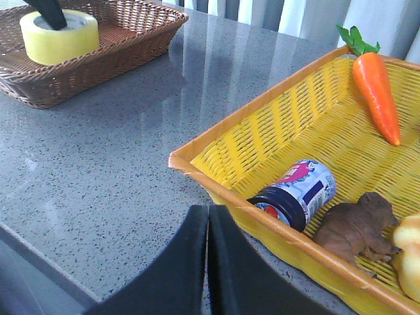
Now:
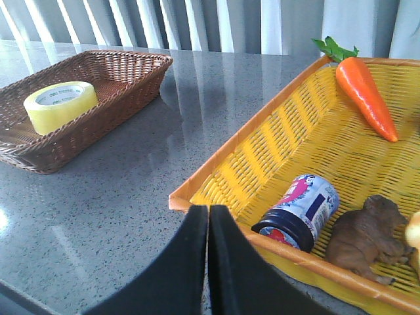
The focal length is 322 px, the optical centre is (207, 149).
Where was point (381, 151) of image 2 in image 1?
[381, 152]
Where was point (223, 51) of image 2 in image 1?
[239, 21]
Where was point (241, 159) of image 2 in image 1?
[246, 132]
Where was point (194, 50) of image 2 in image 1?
[210, 13]
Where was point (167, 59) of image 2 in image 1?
[182, 15]
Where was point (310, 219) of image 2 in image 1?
[306, 203]
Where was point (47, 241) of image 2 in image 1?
[32, 176]
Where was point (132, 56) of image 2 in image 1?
[147, 5]
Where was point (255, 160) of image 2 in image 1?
[259, 136]
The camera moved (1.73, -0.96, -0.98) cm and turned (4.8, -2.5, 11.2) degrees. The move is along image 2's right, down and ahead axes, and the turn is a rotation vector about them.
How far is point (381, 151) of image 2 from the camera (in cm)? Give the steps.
Same point in image 1: (381, 152)
Lens distortion: small
With the camera's turn undone = (381, 152) rotated by (-4.8, 2.5, -11.2) degrees = (399, 143)
Parallax in x = 399 - 381 = 18 px
Pixels from centre = 399 - 207 = 192 px
Depth = (focal length · move right - pixels from centre · move ahead) / parallax = (322 · 1.73 - 192 · (-0.98)) / 18 = (557.06 - (-188.16)) / 18 = 745.22 / 18 = 41.4 cm
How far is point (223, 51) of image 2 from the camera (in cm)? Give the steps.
Same point in image 1: (239, 21)
Lens distortion: small
With the camera's turn undone = (239, 21) rotated by (-4.8, 2.5, -11.2) degrees = (230, 46)
Parallax in x = 230 - 223 = 7 px, too small to triangulate
Depth ≈ 83.5 cm
